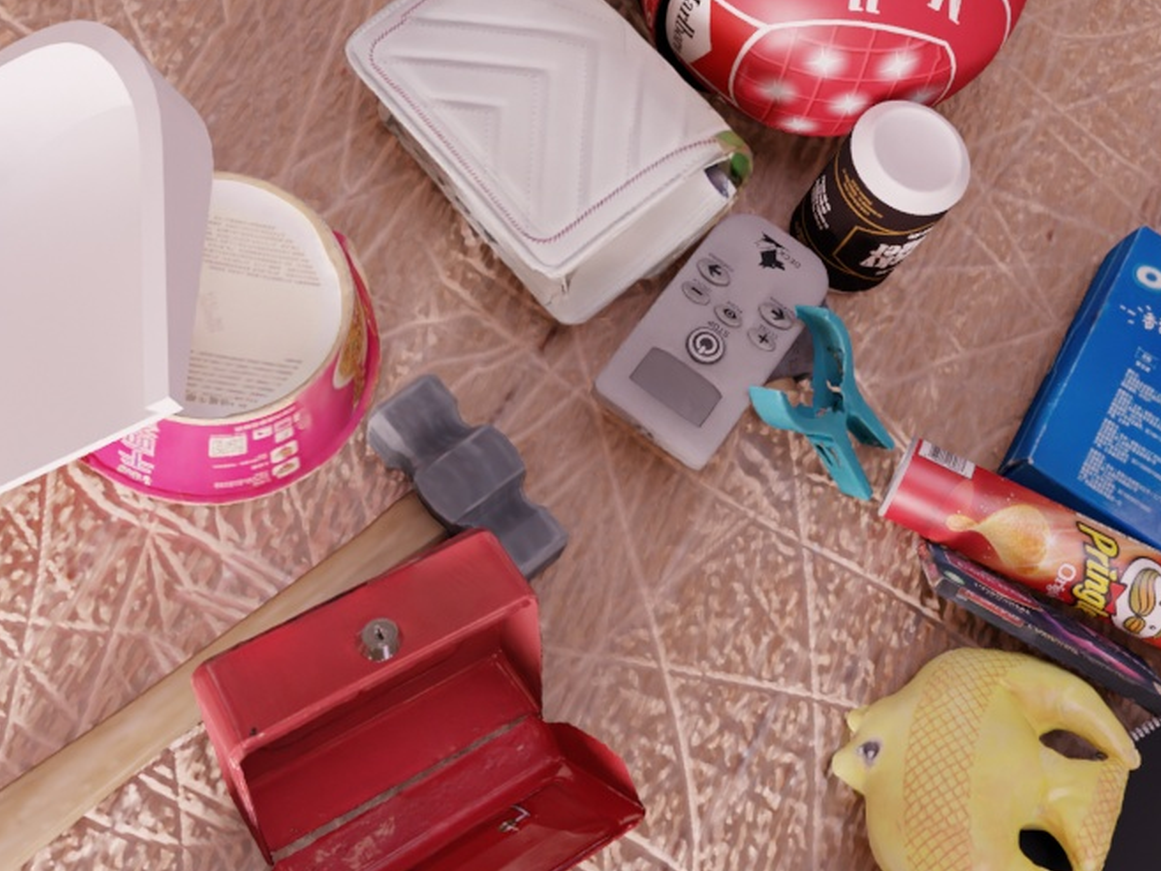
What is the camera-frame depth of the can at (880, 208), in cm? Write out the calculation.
Opposite edges: (947, 119), (820, 259)
True span across the view ≈ 11.1 cm
Span in pixels = sqrt((947 - 820)^2 + (259 - 119)^2) = 189 px
Focal length ≈ 1620 px
Distance from the camera = focal length * true span / span in pixels = 1620 * 11.1 / 189 = 95.1 cm
